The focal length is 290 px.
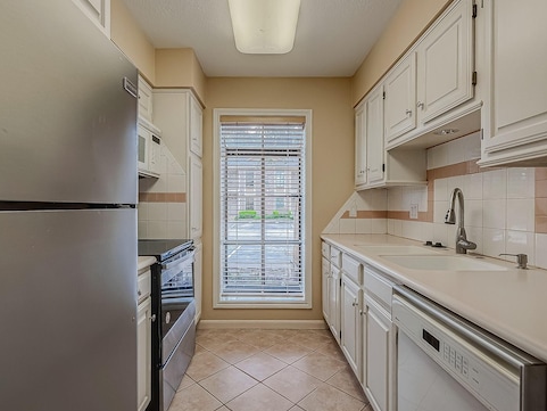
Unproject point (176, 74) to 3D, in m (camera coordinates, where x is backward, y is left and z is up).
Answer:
(-2.47, 0.83, 1.11)

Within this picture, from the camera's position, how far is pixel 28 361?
0.55 m

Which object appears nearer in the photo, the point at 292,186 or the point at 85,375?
the point at 85,375

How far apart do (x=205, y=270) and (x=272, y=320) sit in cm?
85

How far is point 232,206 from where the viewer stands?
10.1 feet

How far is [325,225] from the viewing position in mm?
3027

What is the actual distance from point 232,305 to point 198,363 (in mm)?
765

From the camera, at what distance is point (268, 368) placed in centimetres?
221

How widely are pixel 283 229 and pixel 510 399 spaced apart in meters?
2.47

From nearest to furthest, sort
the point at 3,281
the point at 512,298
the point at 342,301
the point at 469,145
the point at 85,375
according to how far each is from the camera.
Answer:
the point at 3,281, the point at 85,375, the point at 512,298, the point at 469,145, the point at 342,301

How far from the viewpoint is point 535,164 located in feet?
4.21

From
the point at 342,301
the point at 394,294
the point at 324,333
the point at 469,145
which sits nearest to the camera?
the point at 394,294

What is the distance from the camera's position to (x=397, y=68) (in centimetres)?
207

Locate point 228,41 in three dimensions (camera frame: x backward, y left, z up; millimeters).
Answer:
(-2353, 372, 1313)

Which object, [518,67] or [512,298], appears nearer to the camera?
[512,298]

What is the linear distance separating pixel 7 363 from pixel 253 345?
90.5 inches

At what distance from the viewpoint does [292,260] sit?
10.2 ft

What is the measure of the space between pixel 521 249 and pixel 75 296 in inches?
71.9

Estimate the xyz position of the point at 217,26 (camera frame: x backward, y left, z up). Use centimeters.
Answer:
(-216, 42, 132)

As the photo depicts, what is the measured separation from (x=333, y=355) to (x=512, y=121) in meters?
2.05

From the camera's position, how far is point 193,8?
77.1 inches

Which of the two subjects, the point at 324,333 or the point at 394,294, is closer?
the point at 394,294

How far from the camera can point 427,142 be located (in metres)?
2.11
